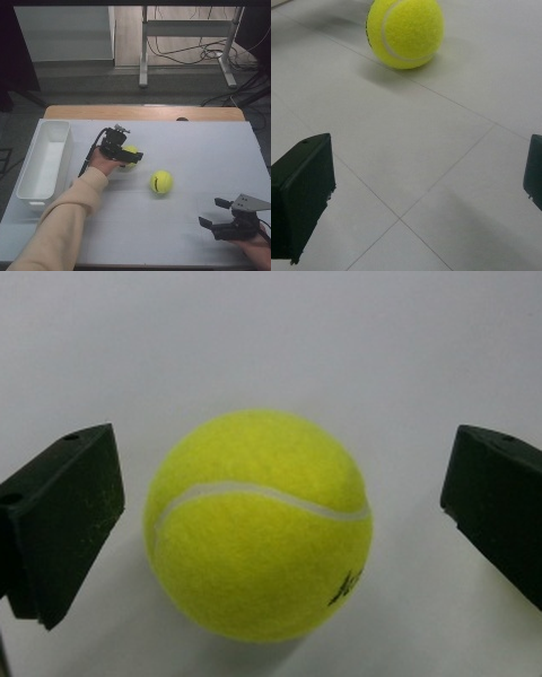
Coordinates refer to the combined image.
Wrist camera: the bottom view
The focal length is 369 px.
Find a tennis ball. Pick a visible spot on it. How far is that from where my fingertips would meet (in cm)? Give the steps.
Where the fingertips would meet: pixel (275, 458), depth ~ 10.8 cm
Tennis ball: pixel (258, 525), depth ~ 8.1 cm
Ahead = object depth - fingertip depth = 8.1 - 10.8 = -2.7 cm
Right of the fingertips ~ -0.5 cm
Down from the fingertips ~ 1.6 cm
Distance = sqrt(ahead**2 + right**2 + down**2) = sqrt((-2.7)**2 + (-0.5)**2 + 1.6**2) = 3.2 cm
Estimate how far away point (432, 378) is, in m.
0.182
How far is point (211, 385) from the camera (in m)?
0.163
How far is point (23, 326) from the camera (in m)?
0.160
